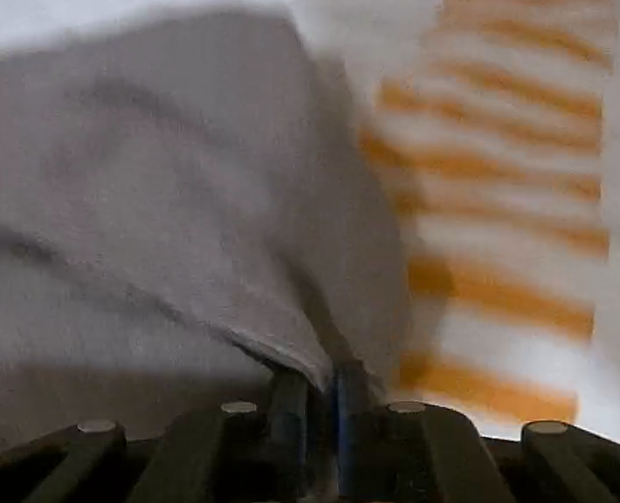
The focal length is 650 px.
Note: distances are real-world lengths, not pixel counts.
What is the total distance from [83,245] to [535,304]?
13.0 centimetres

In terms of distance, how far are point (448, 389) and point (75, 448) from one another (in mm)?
104

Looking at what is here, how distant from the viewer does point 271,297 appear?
0.149 metres

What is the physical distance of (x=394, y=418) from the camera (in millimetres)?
101

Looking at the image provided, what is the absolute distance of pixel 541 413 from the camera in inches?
6.19

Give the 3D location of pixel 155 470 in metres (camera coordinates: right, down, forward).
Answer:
(-0.019, 0.028, 0.077)

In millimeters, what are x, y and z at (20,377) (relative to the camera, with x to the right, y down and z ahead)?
(-74, 33, 154)

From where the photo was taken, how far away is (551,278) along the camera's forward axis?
7.50 inches

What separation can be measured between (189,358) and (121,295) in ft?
0.093

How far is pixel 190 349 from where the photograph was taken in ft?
0.500

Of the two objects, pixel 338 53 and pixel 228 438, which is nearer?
pixel 228 438

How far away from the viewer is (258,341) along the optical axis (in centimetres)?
14.1

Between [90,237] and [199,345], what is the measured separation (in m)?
0.045

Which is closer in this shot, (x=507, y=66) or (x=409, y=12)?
(x=507, y=66)

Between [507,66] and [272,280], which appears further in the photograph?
[507,66]

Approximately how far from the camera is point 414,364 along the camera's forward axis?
165mm

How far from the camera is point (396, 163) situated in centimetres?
23.8
